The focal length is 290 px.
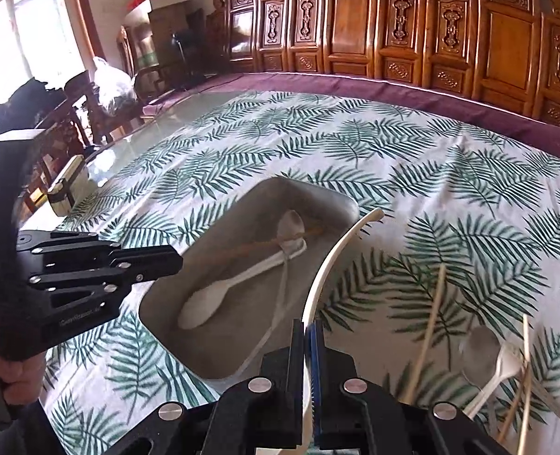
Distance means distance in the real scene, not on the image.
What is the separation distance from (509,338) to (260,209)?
290 millimetres

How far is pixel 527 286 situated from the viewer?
0.21 metres

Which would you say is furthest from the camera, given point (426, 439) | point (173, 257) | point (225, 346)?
point (225, 346)

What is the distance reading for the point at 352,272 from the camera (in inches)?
10.61

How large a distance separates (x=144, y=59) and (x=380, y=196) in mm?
1948

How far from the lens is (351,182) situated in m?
0.37

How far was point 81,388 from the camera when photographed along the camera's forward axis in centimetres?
21.9

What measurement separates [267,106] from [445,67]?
0.81 m

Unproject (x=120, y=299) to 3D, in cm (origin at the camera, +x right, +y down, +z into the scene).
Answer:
(-9.2, 3.8, 14.1)

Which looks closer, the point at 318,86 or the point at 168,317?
the point at 168,317

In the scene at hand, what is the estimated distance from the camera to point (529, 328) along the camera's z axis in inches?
7.04

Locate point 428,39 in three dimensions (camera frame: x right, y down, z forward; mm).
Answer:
(575, -796, 867)

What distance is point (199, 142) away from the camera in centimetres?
57.1

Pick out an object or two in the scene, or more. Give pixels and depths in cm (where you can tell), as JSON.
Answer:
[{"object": "white plastic fork", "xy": [500, 372], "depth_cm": 14.7}, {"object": "white plastic spoon", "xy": [234, 282], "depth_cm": 26.9}, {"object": "clear plastic spoon", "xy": [477, 354]}]

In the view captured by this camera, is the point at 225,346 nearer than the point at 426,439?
No

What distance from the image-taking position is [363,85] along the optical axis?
1012mm

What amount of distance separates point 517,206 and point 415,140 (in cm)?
20.8

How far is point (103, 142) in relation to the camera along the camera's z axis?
52.60 inches
